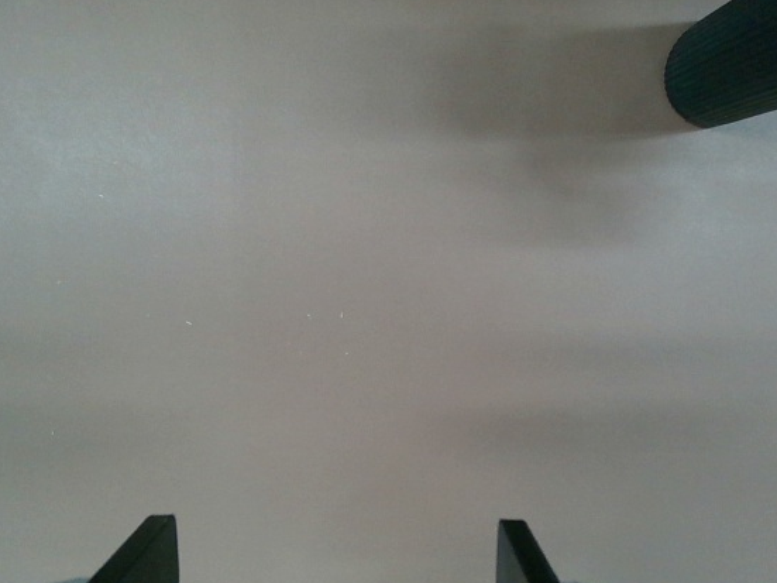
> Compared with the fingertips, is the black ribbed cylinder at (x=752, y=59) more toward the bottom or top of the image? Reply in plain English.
The black ribbed cylinder at (x=752, y=59) is closer to the top edge than the fingertips.
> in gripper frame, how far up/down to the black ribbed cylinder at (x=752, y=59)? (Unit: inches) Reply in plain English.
In the tool frame, the vertical correction needed to align with the black ribbed cylinder at (x=752, y=59) is 8.9in up.
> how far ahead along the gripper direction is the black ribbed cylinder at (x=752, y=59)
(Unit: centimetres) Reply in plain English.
The fingertips would come level with the black ribbed cylinder at (x=752, y=59) after a forward move of 24.2cm.
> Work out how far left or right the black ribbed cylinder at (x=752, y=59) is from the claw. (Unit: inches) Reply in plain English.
The sideways correction needed to align the end effector with the black ribbed cylinder at (x=752, y=59) is 10.9in right.
